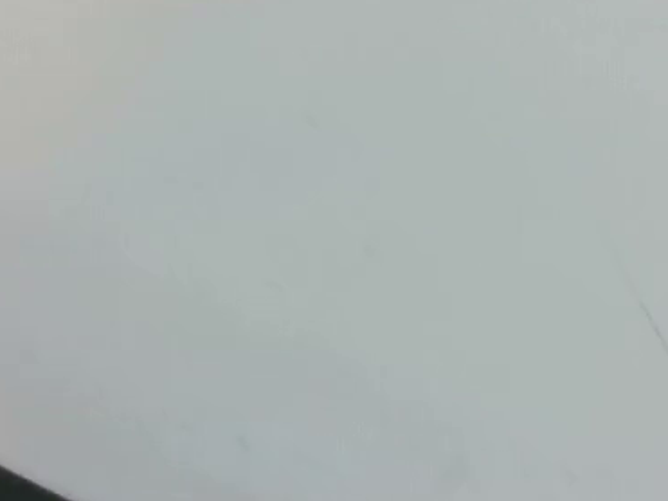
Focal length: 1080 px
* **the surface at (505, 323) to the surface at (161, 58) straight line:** 25.2 cm
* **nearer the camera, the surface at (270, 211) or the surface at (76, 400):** the surface at (270, 211)
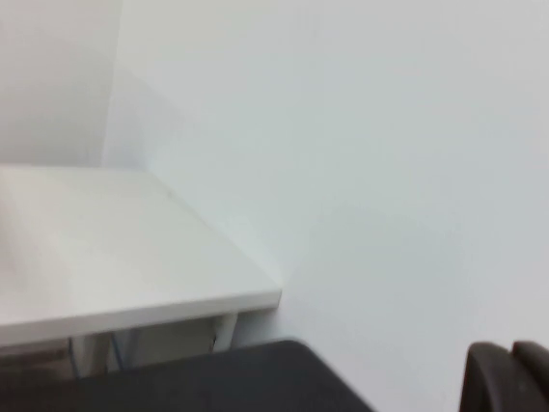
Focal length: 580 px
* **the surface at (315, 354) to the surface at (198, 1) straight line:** 75.8 cm
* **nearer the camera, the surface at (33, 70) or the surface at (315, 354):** the surface at (315, 354)
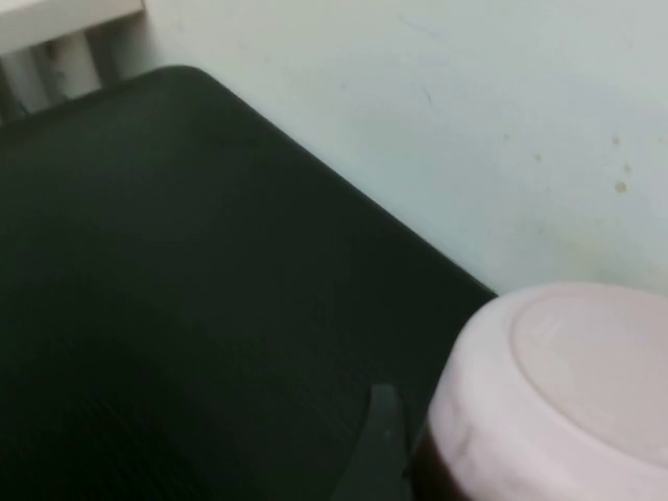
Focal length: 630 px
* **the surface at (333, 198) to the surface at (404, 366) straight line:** 13.8 cm
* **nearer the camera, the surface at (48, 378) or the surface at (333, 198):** the surface at (48, 378)
